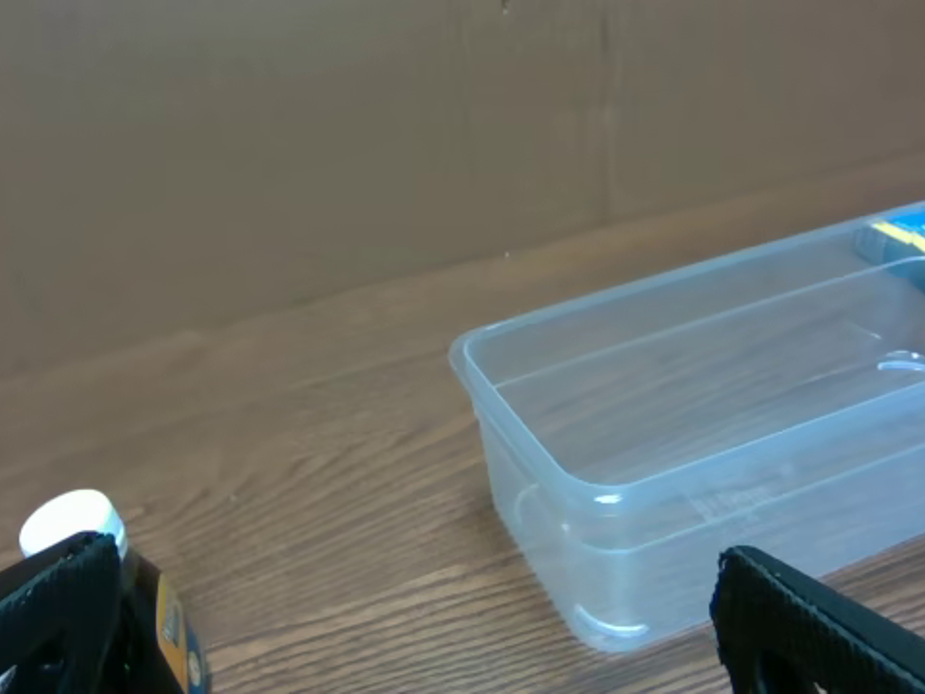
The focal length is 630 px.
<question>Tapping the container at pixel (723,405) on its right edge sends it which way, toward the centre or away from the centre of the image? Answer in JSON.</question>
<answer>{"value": "toward the centre"}</answer>
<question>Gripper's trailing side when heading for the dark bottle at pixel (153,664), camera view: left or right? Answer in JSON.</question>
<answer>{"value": "right"}</answer>
